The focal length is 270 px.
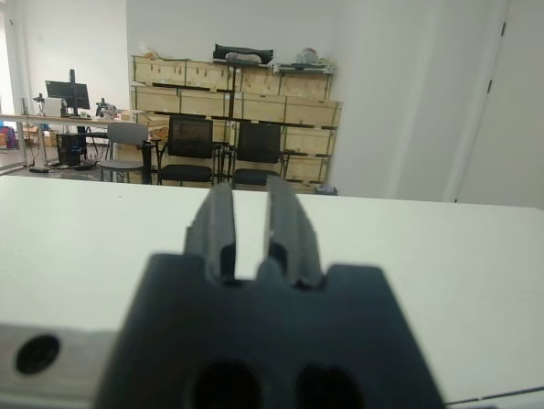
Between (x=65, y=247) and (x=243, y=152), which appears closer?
(x=65, y=247)

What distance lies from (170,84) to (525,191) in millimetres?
2955

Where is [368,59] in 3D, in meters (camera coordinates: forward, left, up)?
(2.361, -0.806, 1.217)

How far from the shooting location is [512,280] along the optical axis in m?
0.369

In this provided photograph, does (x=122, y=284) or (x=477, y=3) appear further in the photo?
(x=477, y=3)

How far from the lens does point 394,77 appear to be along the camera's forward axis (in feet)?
7.836

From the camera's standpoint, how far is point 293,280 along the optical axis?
63 mm

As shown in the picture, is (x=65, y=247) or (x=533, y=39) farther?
(x=533, y=39)

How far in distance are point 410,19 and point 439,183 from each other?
1.358 meters

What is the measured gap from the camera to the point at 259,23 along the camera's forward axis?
8.609ft

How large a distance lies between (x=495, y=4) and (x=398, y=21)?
0.700m

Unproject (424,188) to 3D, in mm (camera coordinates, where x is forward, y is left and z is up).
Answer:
(2527, -1348, 136)

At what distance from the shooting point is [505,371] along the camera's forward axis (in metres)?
0.219

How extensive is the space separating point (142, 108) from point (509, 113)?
3.072 meters

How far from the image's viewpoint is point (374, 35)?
2290 millimetres

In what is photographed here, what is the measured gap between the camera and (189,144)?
2434 mm

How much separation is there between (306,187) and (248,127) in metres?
0.864

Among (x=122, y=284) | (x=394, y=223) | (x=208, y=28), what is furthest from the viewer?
(x=208, y=28)

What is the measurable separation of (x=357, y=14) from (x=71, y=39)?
3.677 meters

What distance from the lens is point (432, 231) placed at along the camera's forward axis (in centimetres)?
51.2

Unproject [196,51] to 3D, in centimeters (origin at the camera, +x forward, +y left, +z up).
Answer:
(262.3, 74.6, 150.1)

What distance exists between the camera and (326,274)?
2.48 inches

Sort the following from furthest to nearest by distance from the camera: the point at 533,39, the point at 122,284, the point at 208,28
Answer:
the point at 208,28, the point at 533,39, the point at 122,284
